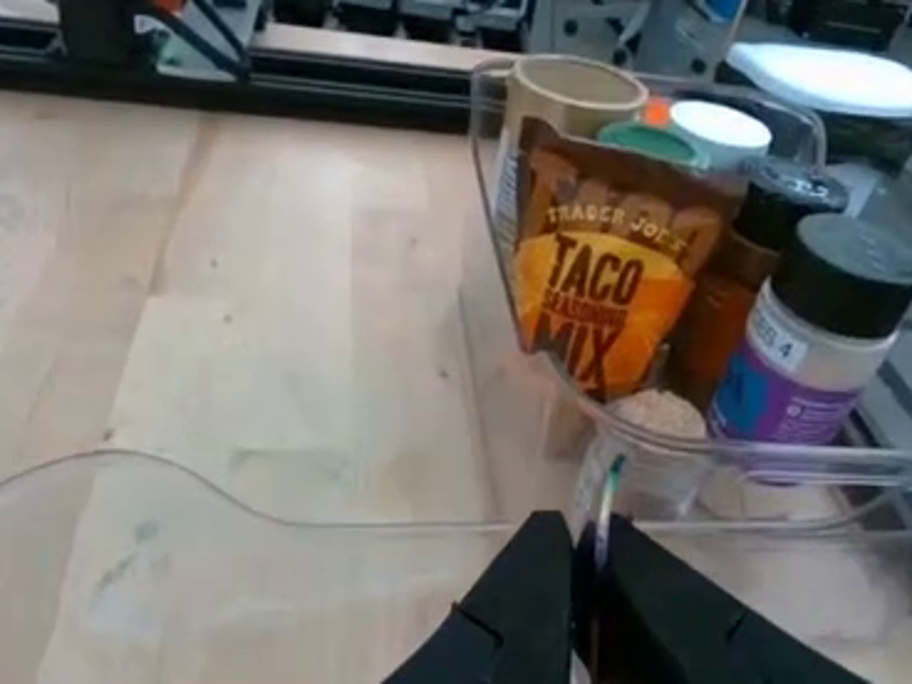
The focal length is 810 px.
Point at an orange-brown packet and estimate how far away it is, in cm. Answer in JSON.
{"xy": [625, 216], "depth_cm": 26.9}
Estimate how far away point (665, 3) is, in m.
2.267
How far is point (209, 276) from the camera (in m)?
0.378
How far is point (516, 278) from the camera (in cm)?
29.8
